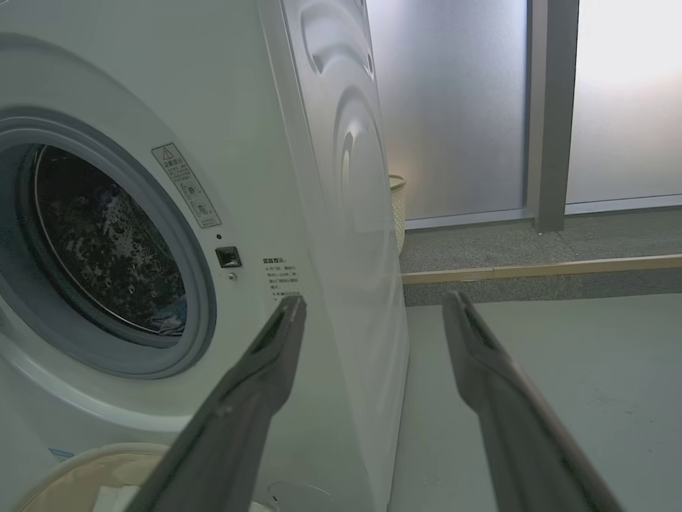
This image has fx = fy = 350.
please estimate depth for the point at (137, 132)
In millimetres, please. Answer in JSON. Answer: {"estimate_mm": 331}
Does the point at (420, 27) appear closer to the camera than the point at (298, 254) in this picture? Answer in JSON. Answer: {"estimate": false}
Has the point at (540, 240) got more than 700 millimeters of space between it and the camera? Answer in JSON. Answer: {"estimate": true}
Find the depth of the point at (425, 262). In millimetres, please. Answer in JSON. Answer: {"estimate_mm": 1097}
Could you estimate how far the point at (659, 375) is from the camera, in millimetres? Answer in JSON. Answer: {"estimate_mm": 670}
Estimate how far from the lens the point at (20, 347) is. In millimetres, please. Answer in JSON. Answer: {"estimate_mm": 539}
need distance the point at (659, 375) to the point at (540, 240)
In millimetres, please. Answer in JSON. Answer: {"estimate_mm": 504}
